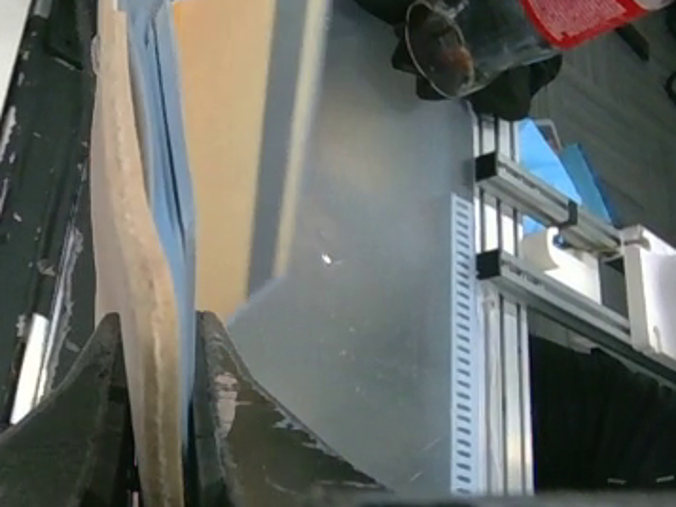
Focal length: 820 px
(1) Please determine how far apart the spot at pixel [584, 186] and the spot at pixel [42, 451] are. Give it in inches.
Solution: 97.5 inches
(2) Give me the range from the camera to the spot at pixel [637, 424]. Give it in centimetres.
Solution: 109.2 centimetres
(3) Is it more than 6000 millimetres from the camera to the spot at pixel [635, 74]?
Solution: no
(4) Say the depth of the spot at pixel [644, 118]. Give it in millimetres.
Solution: 3650 millimetres
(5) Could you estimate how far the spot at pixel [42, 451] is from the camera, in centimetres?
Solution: 8.1 centimetres
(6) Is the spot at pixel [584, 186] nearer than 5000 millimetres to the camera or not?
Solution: yes
